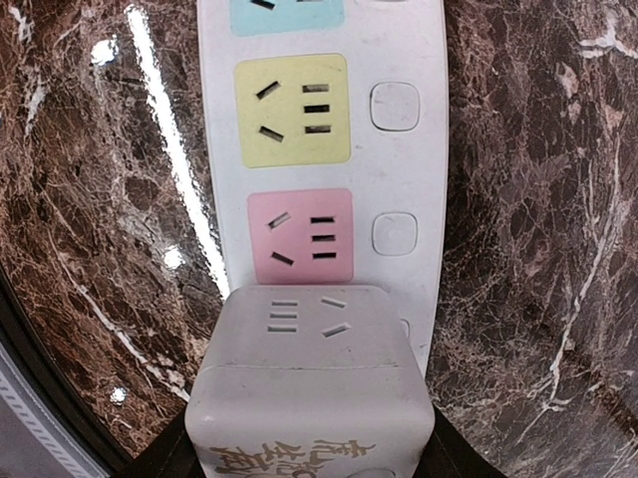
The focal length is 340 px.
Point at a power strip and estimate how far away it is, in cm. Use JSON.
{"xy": [326, 90], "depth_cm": 9.5}
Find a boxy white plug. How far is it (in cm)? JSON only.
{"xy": [309, 390], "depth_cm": 6.8}
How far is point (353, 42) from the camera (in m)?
0.089
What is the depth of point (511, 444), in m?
0.204
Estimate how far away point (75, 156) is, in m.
0.133
